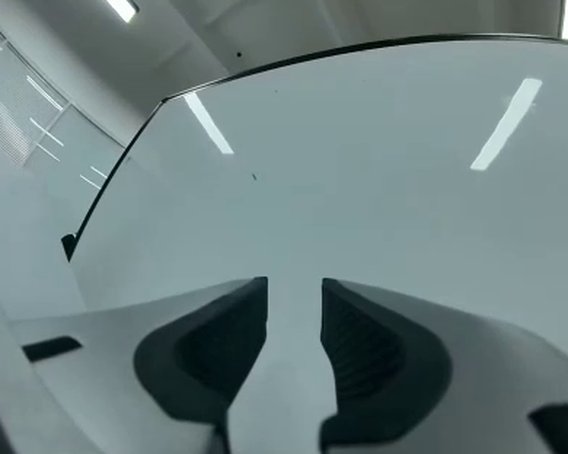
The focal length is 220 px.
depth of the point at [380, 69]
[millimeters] About 240 mm.
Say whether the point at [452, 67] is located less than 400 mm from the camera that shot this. Yes.
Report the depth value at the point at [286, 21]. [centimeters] About 177 cm.
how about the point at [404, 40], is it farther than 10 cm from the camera Yes.
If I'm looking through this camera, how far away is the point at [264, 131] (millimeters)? About 276 mm.
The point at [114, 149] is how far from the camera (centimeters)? About 238 cm.
